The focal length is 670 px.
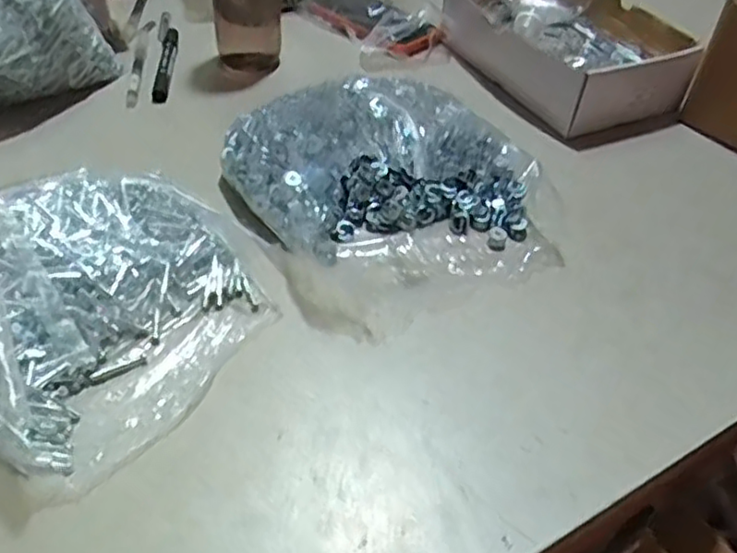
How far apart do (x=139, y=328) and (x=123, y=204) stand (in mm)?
89

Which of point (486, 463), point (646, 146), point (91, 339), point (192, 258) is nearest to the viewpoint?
point (486, 463)

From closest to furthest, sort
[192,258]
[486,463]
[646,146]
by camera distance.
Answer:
[486,463], [192,258], [646,146]

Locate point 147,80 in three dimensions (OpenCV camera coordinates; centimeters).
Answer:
(-21.4, -19.0, 65.1)

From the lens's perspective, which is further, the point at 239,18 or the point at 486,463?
the point at 239,18

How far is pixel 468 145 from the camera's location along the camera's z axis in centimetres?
54.2

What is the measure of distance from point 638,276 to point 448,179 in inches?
6.44

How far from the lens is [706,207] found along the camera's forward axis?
57.7 cm

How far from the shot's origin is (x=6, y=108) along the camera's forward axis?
2.016ft

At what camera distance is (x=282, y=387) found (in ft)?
1.35

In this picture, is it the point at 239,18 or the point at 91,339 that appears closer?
the point at 91,339

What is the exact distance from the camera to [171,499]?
1.179 ft

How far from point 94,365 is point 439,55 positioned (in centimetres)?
51.3

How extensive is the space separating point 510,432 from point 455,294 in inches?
4.46

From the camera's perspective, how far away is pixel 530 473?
0.38 meters

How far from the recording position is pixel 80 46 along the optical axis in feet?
2.00

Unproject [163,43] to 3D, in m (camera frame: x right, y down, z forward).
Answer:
(-0.215, -0.245, 0.708)

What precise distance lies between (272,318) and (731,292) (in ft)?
1.13

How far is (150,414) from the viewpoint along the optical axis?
1.289 ft

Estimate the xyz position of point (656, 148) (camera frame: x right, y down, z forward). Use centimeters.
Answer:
(27.0, -12.0, 62.7)

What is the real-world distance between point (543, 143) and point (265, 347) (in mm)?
360

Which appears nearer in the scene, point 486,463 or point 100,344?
point 486,463

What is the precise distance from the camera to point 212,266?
467 millimetres
